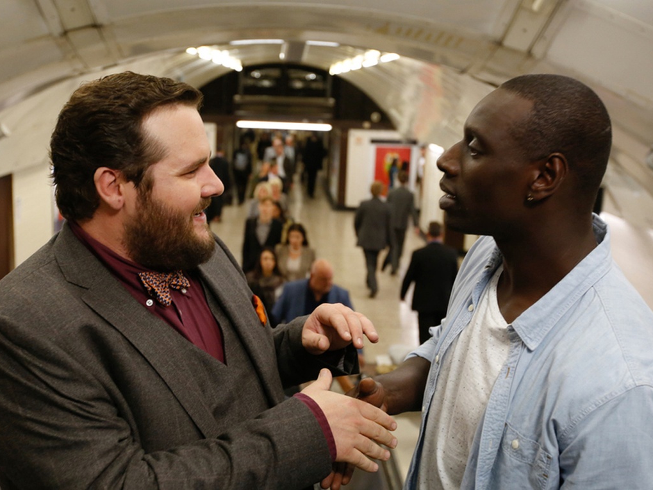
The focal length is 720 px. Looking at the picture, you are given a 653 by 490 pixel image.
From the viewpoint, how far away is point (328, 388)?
1.91m

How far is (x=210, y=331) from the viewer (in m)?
2.00

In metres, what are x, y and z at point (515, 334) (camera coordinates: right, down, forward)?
(0.46, 0.22, 1.77)

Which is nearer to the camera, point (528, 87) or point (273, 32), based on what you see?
point (528, 87)

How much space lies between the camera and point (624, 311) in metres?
1.64

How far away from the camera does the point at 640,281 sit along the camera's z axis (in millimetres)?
7159

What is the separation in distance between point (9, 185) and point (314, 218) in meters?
10.4

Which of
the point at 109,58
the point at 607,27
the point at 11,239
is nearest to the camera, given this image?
the point at 607,27

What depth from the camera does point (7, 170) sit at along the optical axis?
785 cm

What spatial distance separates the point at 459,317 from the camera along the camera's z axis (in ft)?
6.69

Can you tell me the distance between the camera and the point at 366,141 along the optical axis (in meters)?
19.4

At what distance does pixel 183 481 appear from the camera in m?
1.57

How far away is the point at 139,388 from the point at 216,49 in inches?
386

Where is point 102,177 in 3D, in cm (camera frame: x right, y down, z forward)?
(-56, -17, 178)

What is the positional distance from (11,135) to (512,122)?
21.8 ft

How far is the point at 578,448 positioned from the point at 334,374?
2.65 feet

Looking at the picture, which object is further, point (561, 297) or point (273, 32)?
point (273, 32)

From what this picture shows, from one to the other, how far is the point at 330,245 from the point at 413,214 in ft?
6.93

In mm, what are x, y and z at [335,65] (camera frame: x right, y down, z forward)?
(188, -3772, 15128)

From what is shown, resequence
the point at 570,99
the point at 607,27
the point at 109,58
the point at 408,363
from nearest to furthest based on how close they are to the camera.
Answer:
the point at 570,99
the point at 408,363
the point at 607,27
the point at 109,58

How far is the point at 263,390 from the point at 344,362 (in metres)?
0.29

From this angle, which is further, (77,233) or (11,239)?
(11,239)

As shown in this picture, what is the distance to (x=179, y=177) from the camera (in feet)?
6.03
